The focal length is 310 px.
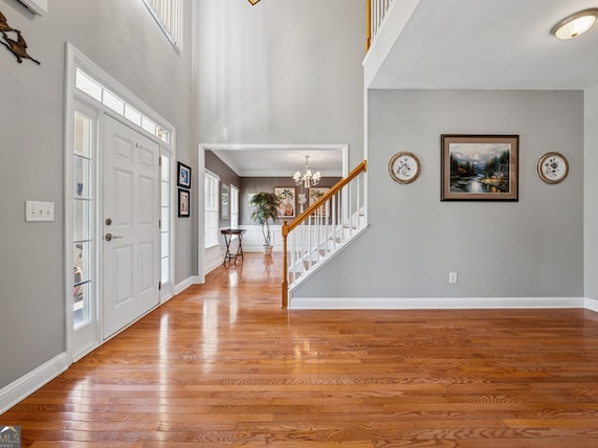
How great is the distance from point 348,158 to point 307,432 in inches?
154

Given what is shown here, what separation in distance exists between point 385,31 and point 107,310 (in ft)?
11.7

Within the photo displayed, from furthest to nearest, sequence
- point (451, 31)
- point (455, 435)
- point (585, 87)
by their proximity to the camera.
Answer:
point (585, 87)
point (451, 31)
point (455, 435)

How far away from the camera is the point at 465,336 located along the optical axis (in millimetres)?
2797

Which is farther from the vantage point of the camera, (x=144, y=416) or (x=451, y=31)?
(x=451, y=31)

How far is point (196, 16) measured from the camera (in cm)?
472

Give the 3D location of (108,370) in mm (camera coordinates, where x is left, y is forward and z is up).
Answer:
(1330, 2109, -1017)

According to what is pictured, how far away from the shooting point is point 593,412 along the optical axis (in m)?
1.75

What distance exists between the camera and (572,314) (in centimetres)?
343

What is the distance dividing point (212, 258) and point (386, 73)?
4834 mm

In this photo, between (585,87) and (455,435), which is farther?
(585,87)

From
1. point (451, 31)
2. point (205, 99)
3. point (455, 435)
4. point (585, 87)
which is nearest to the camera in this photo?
point (455, 435)

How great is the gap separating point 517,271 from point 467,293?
0.63 m

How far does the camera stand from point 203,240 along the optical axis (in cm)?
494

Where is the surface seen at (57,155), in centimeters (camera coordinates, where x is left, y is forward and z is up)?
(162, 201, 46)

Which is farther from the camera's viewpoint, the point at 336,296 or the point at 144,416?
the point at 336,296

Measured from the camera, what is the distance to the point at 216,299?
394 cm

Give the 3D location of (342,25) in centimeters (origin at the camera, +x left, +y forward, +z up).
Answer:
(-67, 478, 305)

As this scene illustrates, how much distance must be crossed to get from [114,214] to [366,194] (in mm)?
2610

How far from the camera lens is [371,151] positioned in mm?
3594

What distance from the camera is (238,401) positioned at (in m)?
1.78

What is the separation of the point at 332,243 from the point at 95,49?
9.31 feet

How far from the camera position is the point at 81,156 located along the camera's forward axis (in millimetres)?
2364
